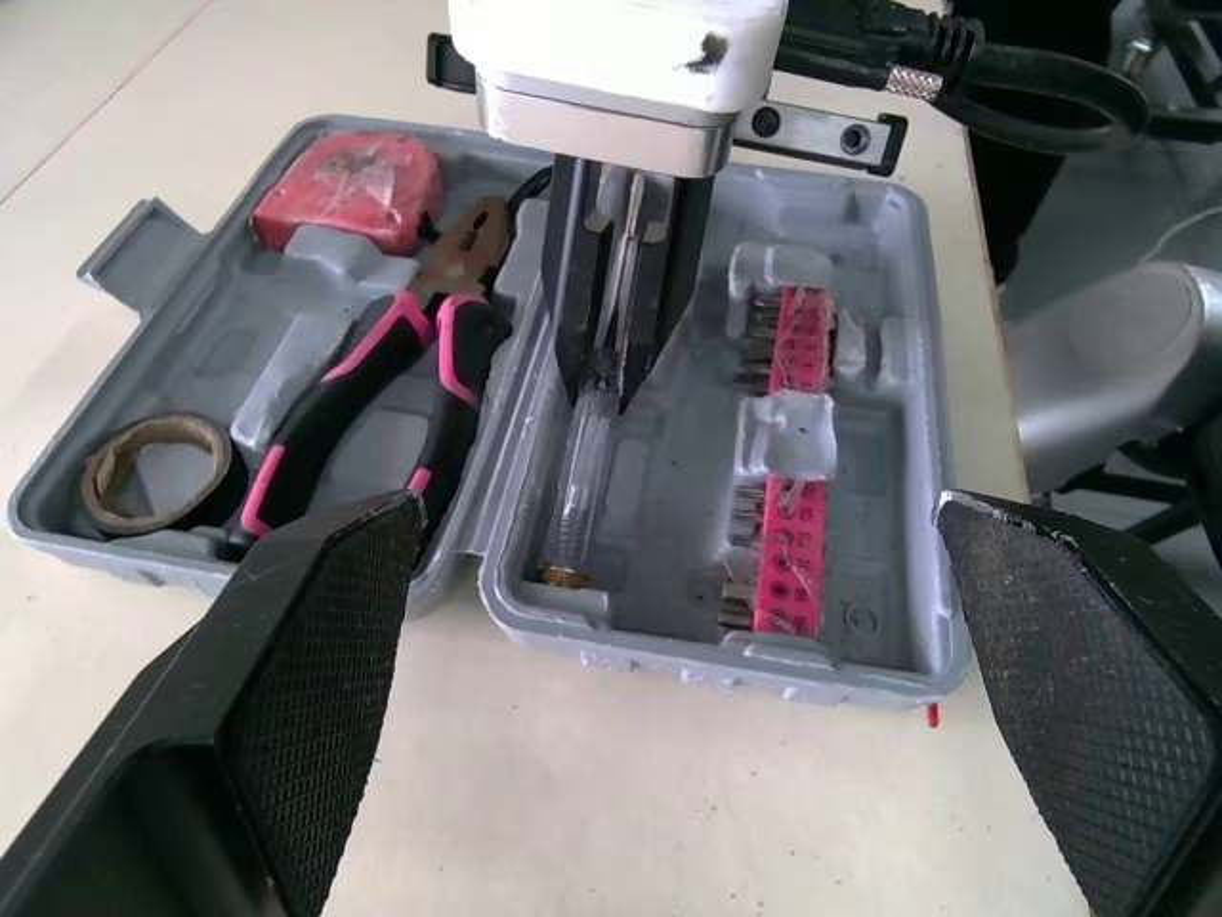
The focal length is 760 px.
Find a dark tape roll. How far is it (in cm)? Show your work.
Pixel: (107, 469)
Edge pixels: (81, 483), (242, 462)
Apparent size = √((242 − 81)² + (483 − 462)²) = 162 px
Physical size ≈ 4.3 cm
Distance from the camera = focal length × physical size / apparent size = 760 × 4.3 / 162 = 20.2 cm
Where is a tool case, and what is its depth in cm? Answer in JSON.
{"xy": [218, 297], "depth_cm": 25.7}
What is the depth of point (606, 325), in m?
0.204
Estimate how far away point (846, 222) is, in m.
0.286
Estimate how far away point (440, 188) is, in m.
0.288
